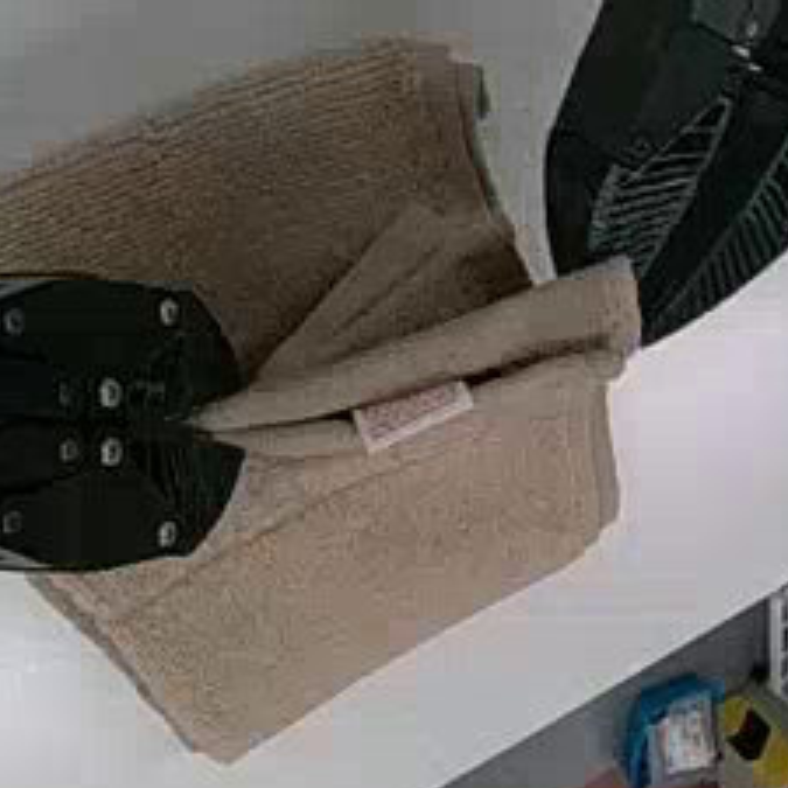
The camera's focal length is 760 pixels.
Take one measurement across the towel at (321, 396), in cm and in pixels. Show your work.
Actual size ~ 19.3 cm
Edges: (199, 96), (419, 638)
Size in the image = sqrt((419 - 199)**2 + (638 - 96)**2) = 585 px
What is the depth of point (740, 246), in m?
0.199
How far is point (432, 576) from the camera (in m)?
0.273
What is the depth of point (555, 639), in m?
0.385
